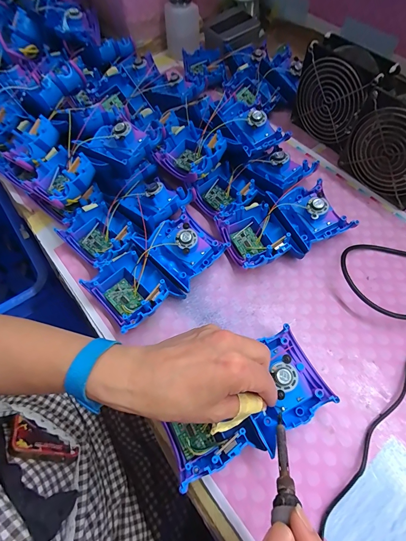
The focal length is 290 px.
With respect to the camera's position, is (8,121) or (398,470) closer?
(398,470)

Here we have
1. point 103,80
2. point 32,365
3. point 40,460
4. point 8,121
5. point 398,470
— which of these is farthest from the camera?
point 103,80

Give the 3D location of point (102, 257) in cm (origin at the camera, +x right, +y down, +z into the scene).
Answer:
(-11.9, -1.6, 34.7)

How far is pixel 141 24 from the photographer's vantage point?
1.864 feet

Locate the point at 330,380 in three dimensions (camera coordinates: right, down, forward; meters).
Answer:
(0.133, 0.115, 0.306)

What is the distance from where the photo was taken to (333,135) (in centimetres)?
45.1

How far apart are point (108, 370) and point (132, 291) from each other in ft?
0.412

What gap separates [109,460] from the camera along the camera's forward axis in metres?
0.393

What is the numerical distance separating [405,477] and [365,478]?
0.123ft

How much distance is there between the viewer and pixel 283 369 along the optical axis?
0.271 meters

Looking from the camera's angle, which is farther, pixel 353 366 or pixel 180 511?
pixel 180 511

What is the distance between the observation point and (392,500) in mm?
257

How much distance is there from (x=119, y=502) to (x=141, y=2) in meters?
0.808

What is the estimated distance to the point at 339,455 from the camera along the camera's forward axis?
10.80 inches

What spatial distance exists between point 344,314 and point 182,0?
2.020 feet

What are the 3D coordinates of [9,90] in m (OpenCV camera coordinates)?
(-0.272, -0.253, 0.412)

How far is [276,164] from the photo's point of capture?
0.404 m

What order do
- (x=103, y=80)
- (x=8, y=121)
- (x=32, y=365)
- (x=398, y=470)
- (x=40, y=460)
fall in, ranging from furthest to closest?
(x=103, y=80) > (x=8, y=121) > (x=40, y=460) > (x=398, y=470) > (x=32, y=365)

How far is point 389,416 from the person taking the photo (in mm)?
287

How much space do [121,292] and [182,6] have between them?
557 mm

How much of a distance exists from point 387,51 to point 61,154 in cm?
56.6

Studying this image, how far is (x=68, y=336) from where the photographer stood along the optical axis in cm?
26.2

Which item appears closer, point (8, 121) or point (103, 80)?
point (8, 121)
